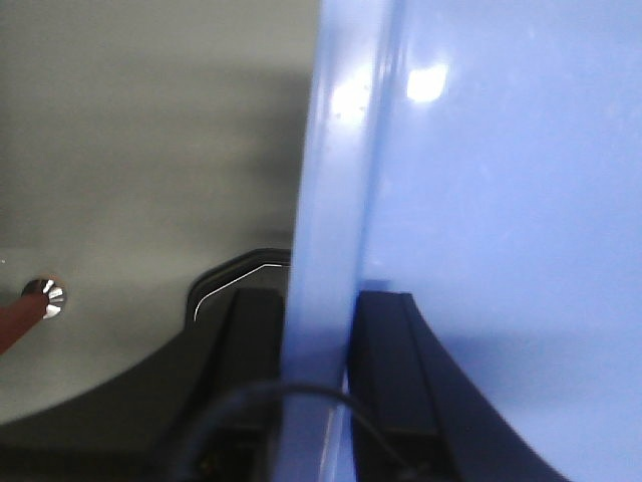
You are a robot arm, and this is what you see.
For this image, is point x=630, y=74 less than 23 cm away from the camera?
yes
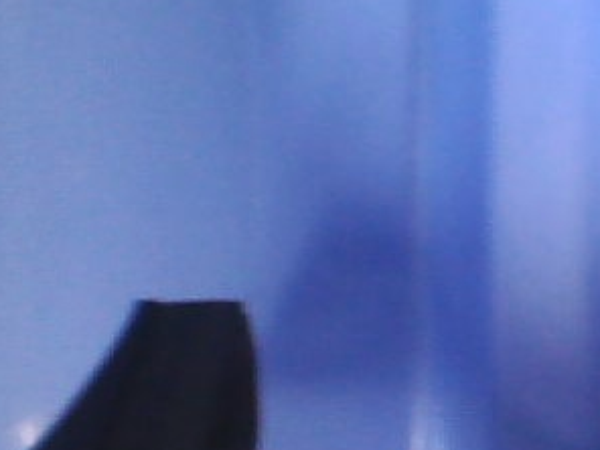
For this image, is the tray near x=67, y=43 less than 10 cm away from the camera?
no
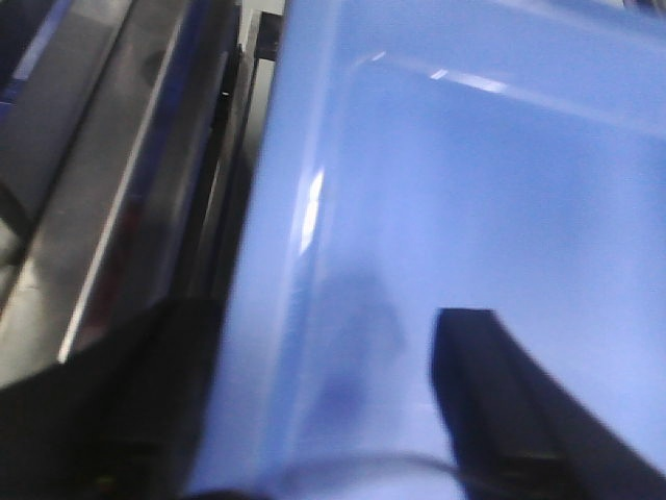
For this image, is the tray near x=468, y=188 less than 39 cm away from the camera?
yes
